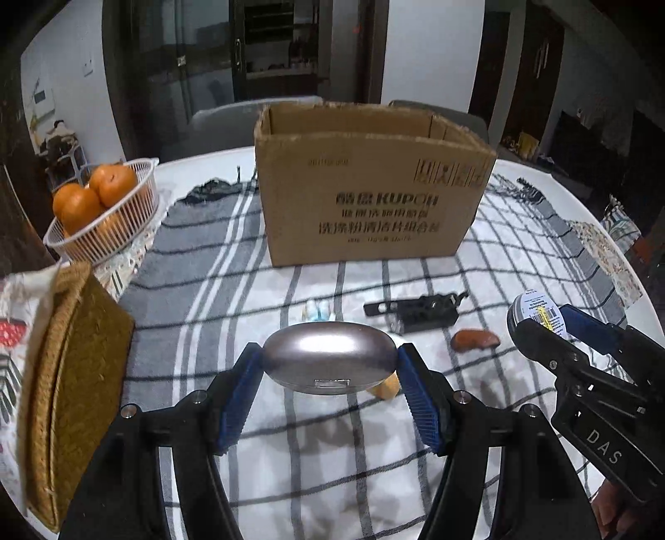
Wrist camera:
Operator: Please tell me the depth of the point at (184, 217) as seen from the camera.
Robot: around 0.340m
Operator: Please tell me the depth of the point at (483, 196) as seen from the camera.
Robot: around 0.425m
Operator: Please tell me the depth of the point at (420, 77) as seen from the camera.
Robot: around 1.002m
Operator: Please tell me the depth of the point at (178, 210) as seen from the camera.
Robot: around 0.345m
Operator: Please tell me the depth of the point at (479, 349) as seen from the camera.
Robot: around 0.223m
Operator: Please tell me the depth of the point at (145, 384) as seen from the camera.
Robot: around 0.186m
